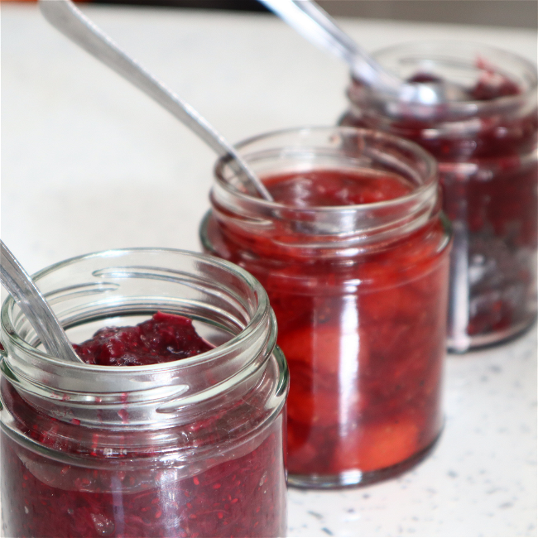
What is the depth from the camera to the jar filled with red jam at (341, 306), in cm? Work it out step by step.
Opposite edges: (325, 127), (325, 487)
Actual size across the line of sight ≈ 9.9 cm
Apparent size = 487 − 127 = 360 px
Focal length ≈ 1970 px
Depth = focal length × actual size ÷ apparent size = 1970 × 9.9 ÷ 360 = 54.2 cm
